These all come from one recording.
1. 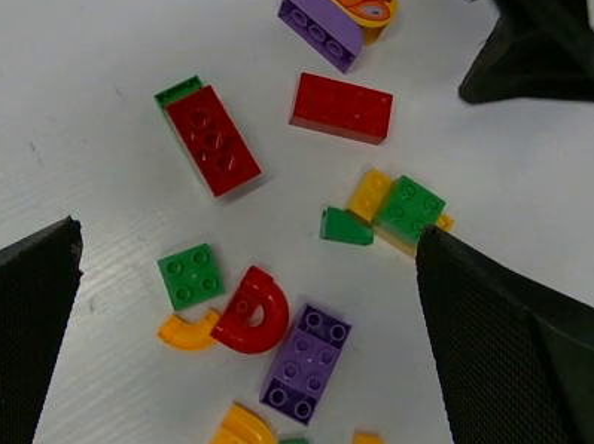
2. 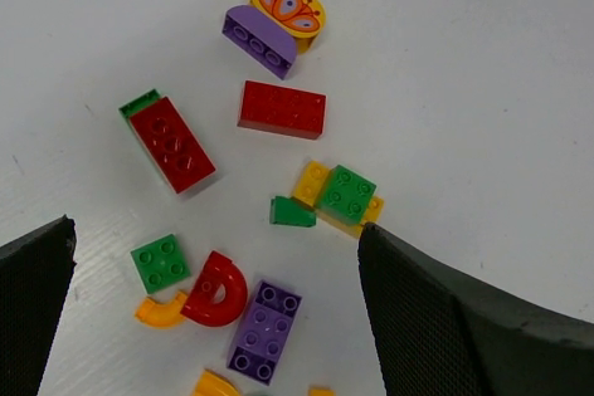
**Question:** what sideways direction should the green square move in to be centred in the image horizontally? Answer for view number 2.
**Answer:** right

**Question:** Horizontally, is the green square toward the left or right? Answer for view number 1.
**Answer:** left

